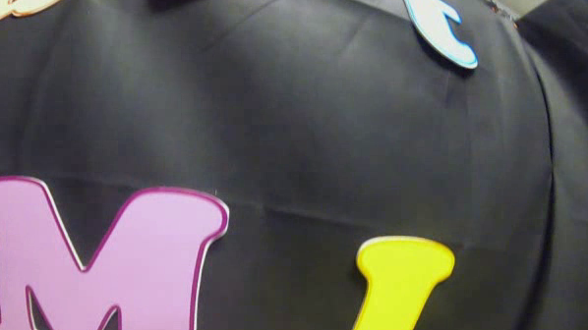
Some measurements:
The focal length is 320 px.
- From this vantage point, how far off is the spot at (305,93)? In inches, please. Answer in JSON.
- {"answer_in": 15.8}
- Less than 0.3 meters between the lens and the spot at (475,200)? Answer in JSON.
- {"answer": false}
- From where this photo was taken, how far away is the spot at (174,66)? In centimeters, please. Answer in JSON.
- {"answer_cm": 37.2}
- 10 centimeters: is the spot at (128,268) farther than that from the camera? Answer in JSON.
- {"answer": true}
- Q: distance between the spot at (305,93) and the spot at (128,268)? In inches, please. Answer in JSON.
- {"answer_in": 13.0}
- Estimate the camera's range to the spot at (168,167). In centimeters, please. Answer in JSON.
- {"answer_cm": 34.8}
